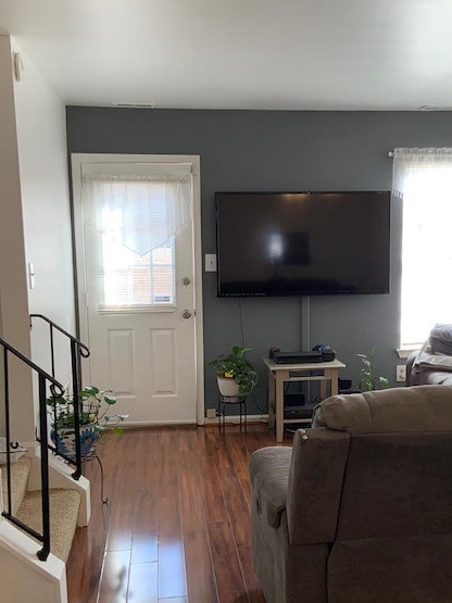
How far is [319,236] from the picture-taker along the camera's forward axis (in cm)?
552

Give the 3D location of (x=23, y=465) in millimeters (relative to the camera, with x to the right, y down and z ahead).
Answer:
(-999, 814, 3448)

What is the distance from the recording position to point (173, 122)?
550cm

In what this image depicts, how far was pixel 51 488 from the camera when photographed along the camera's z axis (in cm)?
357

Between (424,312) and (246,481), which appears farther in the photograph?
(424,312)

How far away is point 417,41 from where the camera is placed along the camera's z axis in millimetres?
3637

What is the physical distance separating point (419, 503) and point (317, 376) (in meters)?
3.11

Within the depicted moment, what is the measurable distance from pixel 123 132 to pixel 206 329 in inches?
65.5

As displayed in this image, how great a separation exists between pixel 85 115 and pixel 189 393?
2312 mm

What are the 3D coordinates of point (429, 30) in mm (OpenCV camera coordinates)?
(1012, -1339, 3445)

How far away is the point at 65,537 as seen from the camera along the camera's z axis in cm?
311

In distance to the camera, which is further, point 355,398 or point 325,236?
point 325,236

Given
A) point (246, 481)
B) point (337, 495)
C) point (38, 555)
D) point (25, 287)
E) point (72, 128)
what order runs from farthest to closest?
1. point (72, 128)
2. point (246, 481)
3. point (25, 287)
4. point (38, 555)
5. point (337, 495)

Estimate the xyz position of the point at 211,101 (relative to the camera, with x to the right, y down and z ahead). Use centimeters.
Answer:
(-10, -147, 521)

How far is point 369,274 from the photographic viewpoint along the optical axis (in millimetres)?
5596

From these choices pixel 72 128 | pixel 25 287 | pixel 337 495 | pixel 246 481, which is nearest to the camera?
pixel 337 495

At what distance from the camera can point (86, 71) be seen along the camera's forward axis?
14.1 feet

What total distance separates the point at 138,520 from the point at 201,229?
8.36 feet

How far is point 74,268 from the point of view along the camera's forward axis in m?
5.52

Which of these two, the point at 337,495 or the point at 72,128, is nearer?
the point at 337,495

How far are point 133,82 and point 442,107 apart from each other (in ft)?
8.16

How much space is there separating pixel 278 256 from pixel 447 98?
1.73 m

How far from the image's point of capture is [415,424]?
84.1 inches
